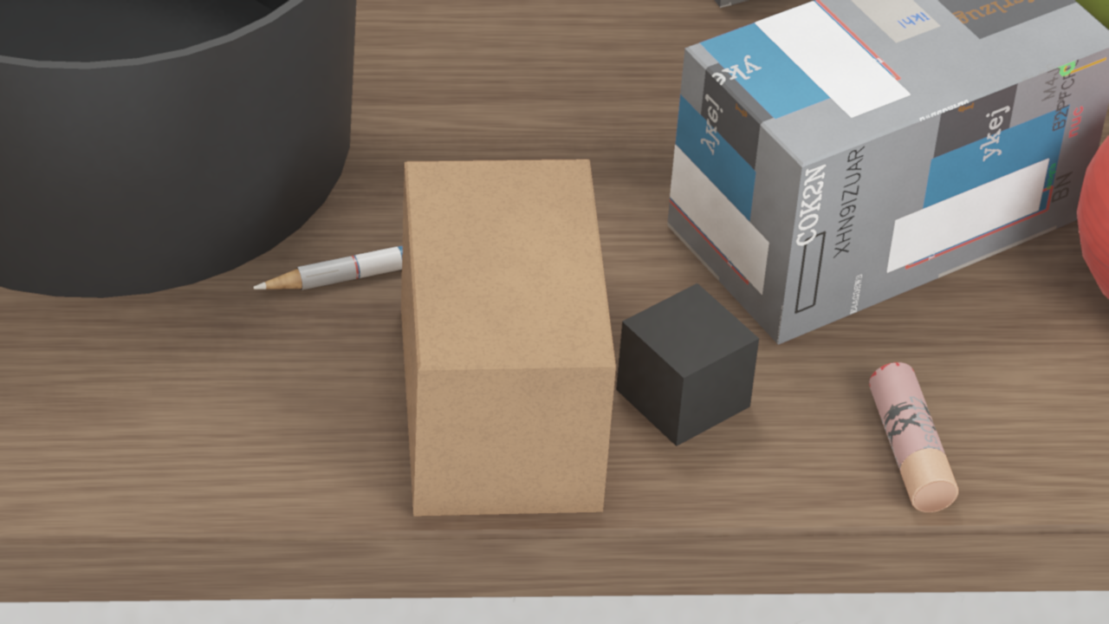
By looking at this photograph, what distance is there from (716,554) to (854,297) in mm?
106

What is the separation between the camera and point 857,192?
990mm

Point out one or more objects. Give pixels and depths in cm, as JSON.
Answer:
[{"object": "battery", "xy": [913, 438], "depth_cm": 97.3}, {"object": "box", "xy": [881, 146], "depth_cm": 98.2}]

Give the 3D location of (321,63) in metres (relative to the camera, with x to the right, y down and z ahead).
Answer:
(-0.072, -0.077, 1.009)

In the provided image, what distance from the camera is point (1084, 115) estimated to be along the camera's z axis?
103.1 cm

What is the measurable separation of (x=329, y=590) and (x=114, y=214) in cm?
13.4

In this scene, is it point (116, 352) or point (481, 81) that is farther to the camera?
point (481, 81)

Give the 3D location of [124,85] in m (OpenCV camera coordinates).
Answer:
(-0.127, -0.067, 0.958)

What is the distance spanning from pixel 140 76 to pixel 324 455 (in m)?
0.125

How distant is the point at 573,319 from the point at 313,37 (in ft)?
0.436

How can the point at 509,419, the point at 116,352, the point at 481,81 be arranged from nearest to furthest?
the point at 509,419 < the point at 116,352 < the point at 481,81

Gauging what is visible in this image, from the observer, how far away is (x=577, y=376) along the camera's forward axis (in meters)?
0.922

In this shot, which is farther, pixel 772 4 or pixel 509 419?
pixel 772 4

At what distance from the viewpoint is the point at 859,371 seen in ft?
3.320

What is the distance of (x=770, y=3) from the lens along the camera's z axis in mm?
1142

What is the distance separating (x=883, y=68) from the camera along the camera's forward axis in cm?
100.0

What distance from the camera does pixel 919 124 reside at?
985 mm

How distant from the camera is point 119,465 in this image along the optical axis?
96.7 centimetres
